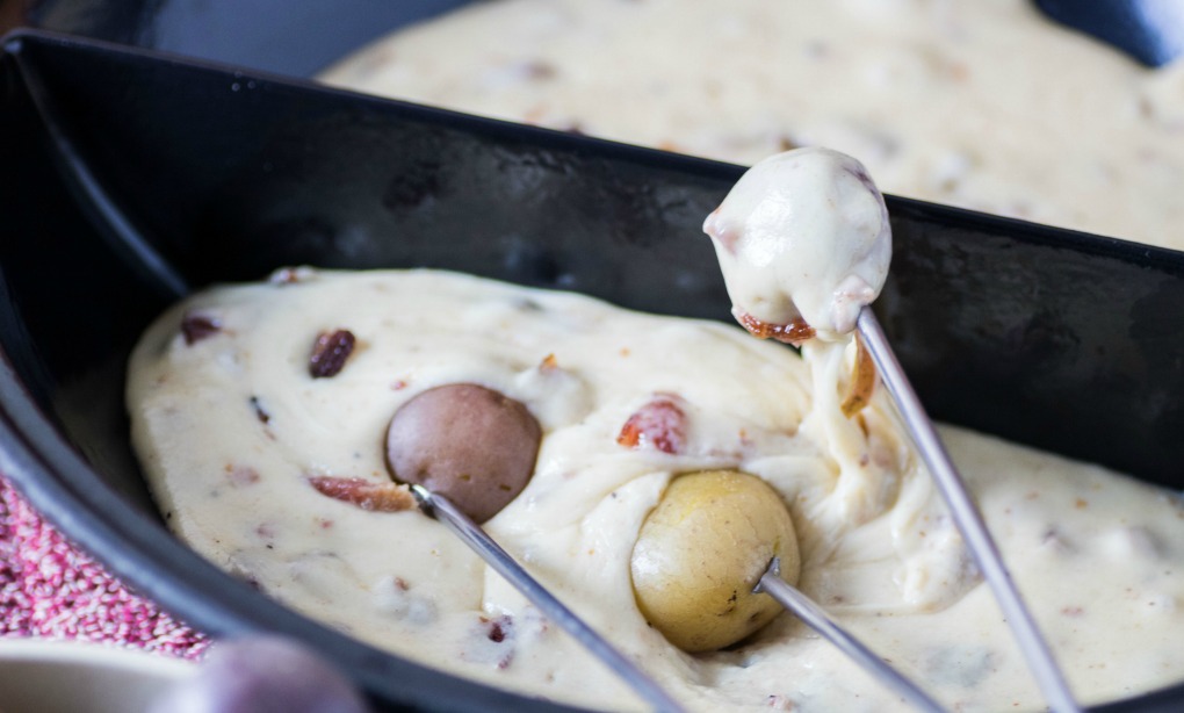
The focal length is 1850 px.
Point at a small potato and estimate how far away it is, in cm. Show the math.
Location: (713, 557)
Edges: (674, 643), (749, 475)
Apparent span = sqrt((749 - 674)^2 + (643 - 475)^2) = 184 px
Real span ≈ 3.4 cm
Distance from the camera = focal length * real span / apparent span = 1850 * 3.4 / 184 = 34.2 cm
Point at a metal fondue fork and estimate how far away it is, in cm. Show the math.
Location: (839, 635)
Edges: (762, 576), (941, 711)
Apparent span = sqrt((941 - 762)^2 + (711 - 576)^2) = 224 px
Real span ≈ 3.9 cm
Distance from the camera = focal length * real span / apparent span = 1850 * 3.9 / 224 = 32.2 cm
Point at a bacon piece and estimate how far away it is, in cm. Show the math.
Location: (365, 492)
Edges: (308, 481), (414, 503)
Apparent span = sqrt((414 - 308)^2 + (503 - 481)^2) = 108 px
Real span ≈ 2.1 cm
Distance from the camera = focal length * real span / apparent span = 1850 * 2.1 / 108 = 36.0 cm
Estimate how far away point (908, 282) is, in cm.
38.6
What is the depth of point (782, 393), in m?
0.382
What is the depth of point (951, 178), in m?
0.454
